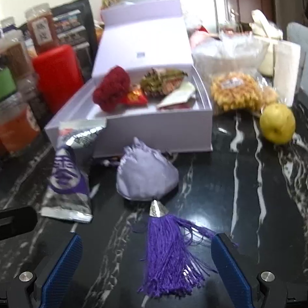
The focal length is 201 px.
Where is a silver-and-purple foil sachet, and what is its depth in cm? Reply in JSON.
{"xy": [68, 185], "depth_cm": 19.7}
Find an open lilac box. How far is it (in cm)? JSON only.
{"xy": [157, 139], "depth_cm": 24.1}
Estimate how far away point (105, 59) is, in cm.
39.8
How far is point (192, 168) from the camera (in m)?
0.23
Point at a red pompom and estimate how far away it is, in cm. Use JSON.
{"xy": [112, 87], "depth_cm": 30.6}
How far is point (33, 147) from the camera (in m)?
0.33
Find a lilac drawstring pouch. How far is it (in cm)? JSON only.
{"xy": [146, 173], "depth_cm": 19.4}
